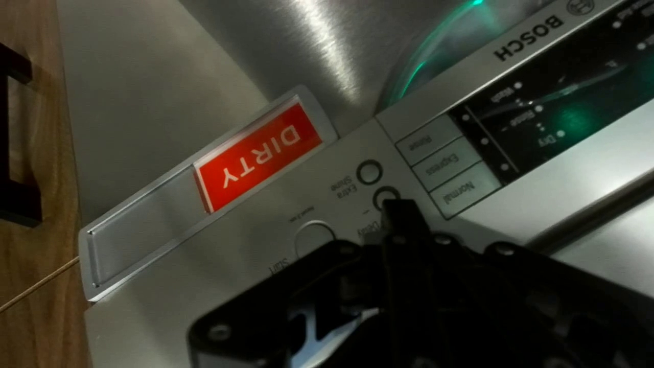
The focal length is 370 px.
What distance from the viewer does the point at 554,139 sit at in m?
0.168

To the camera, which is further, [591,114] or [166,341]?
[166,341]

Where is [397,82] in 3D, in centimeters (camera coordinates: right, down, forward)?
(3.9, -5.9, 21.6)

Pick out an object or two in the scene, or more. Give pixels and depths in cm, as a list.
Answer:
- Delay button (383, 193): 18.1 cm
- Extra Shine button (369, 171): 18.6 cm
- red DIRTY label (257, 158): 22.1 cm
- Start button (312, 237): 18.5 cm
- dish washing machine (360, 142): 19.2 cm

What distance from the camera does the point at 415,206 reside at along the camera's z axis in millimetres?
159

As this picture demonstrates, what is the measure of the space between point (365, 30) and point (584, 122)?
0.449 feet

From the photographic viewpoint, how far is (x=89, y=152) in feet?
0.920

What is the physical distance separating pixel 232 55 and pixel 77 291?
0.199m

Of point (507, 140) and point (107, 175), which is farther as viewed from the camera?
point (107, 175)

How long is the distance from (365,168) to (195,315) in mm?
115

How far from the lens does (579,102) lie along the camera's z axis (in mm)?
170

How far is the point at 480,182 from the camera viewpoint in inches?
6.72

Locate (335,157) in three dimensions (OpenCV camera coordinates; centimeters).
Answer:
(0.3, -1.4, 19.4)

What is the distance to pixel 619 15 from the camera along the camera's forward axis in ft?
0.574

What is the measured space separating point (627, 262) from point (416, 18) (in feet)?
0.556

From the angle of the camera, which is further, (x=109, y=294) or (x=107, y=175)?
(x=107, y=175)

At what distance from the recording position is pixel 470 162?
17.4cm

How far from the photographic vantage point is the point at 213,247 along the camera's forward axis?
0.203m
